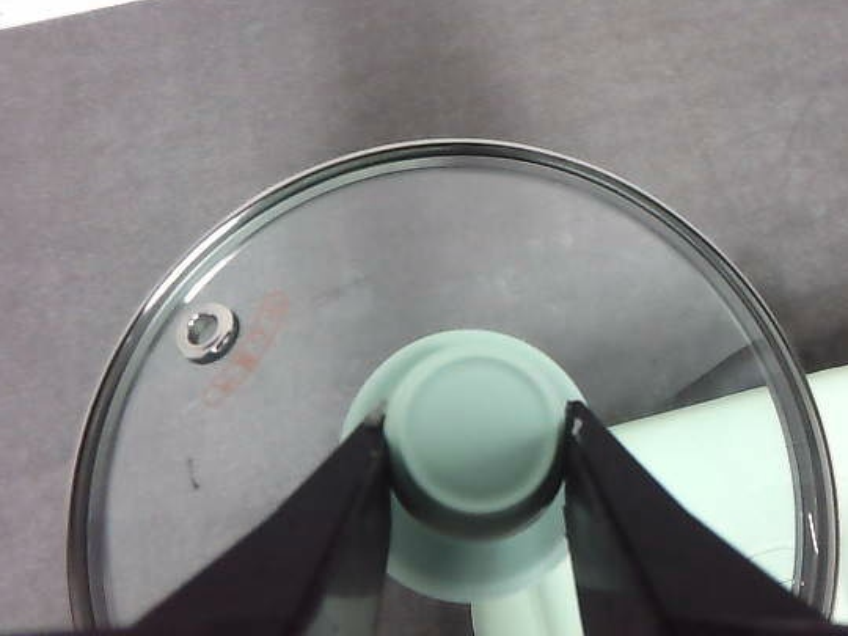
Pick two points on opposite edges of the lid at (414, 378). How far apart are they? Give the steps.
Real size ≈ 15.0 cm
Endpoints: (101, 386), (800, 370)
Size in the image = √((800 − 101)² + (386 − 370)²) = 699 px
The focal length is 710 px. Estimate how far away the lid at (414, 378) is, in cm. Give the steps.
Distance from the camera = focal length × real size / size in the image = 710 × 15.0 / 699 = 15.2 cm
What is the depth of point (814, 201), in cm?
39.3
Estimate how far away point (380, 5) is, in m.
0.432
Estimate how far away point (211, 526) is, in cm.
15.2
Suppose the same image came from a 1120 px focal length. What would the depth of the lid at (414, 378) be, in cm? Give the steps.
Distance from the camera = focal length × real size / size in the image = 1120 × 15.0 / 699 = 24.0 cm
